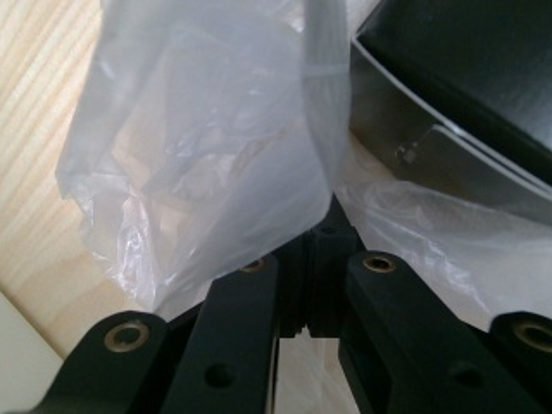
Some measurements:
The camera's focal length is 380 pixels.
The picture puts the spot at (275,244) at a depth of 3.5 inches.
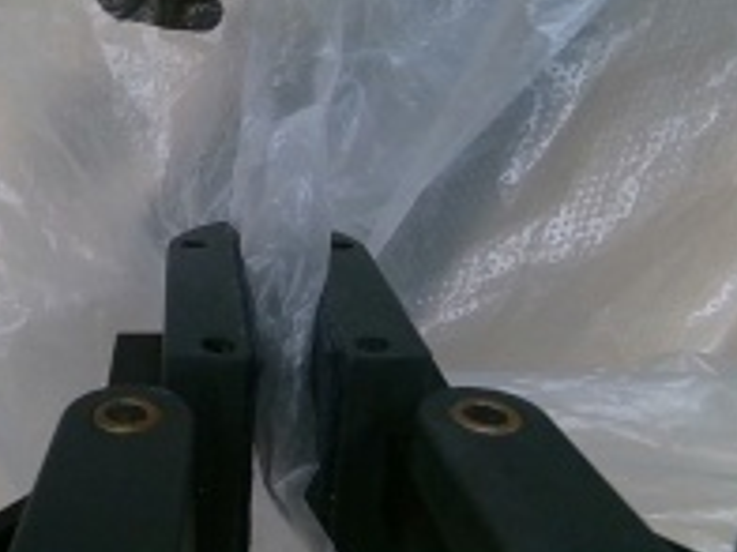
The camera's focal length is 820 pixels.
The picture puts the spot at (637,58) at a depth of 7.2 inches.
